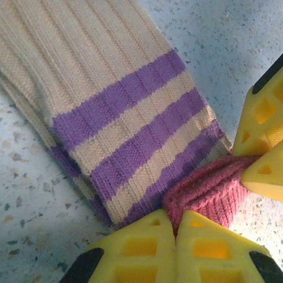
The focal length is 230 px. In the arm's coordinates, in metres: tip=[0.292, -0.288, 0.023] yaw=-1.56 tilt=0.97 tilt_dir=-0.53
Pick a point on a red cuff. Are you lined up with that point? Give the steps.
Red cuff: pixel (207, 191)
Where the gripper would land if lowered straight down: (157, 224)
Gap right in the picture ≈ 0.010 m
Gap up in the picture ≈ 0.013 m
Picture right, in the arm's axes = (cos(yaw), sin(yaw)) = (cos(-1.56), sin(-1.56)) = (0.011, -1.000)
Picture up, in the arm's axes = (-sin(yaw), cos(yaw)) = (1.000, 0.011)
Move = gap right × picture right + gap up × picture up = 0.010 × (0.011, -1.000) + 0.013 × (1.000, 0.011) = (0.013, -0.010) m
Goal = tip + move = (0.292, -0.288) + (0.013, -0.010) = (0.305, -0.298) m
Length of the move = √(0.013² + (-0.010)²) = 0.016 m
Lined up (within 0.02 m)? 0.016 < 0.02, so yes
